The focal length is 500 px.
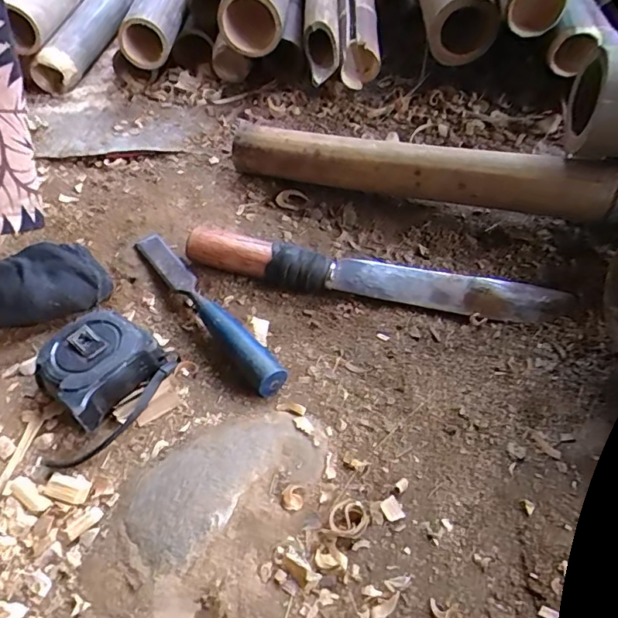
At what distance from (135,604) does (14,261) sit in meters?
0.336

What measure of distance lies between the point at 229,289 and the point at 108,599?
0.259m

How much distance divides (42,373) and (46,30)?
0.531 meters

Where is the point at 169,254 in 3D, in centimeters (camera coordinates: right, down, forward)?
(-13.7, -5.4, 48.8)

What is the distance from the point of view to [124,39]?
0.647 metres

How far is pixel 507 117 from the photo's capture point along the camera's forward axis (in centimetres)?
61.5

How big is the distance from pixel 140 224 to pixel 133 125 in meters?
0.195

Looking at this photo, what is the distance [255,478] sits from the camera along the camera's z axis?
1.113 ft

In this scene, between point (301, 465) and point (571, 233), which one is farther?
point (571, 233)

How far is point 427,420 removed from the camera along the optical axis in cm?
37.9

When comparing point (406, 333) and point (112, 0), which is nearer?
point (406, 333)

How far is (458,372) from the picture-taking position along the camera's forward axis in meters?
0.406

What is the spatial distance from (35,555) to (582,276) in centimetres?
48.7

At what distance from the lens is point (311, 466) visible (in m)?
0.353

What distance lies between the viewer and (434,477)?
0.351 metres

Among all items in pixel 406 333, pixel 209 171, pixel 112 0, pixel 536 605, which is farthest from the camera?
pixel 112 0

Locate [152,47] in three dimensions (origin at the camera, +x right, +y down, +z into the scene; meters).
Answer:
(-0.205, -0.344, 0.655)

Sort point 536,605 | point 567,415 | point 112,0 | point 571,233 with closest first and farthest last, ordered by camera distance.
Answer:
point 536,605, point 567,415, point 571,233, point 112,0

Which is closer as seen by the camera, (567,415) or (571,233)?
(567,415)

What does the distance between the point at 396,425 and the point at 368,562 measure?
99 millimetres

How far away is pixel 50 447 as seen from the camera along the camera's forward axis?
380 mm

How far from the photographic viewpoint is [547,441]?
355mm

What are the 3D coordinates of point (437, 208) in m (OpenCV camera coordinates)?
(0.135, -0.106, 0.525)
